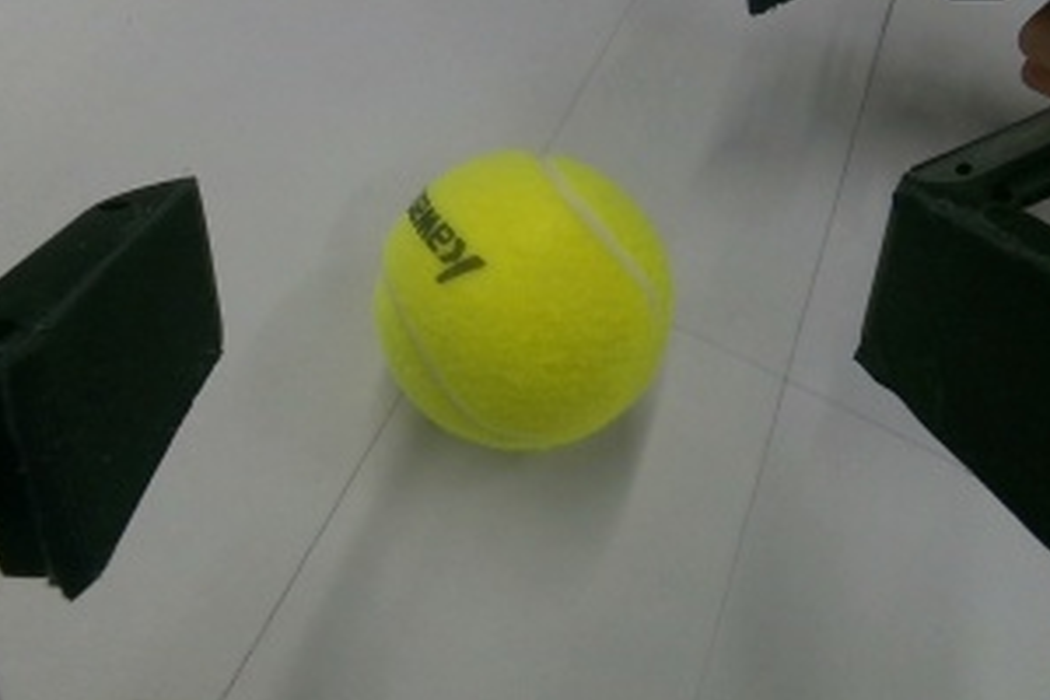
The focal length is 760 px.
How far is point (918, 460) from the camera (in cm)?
20.9
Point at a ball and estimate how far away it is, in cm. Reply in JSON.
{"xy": [526, 299], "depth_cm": 14.4}
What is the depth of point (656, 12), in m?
0.292
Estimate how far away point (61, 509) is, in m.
0.067
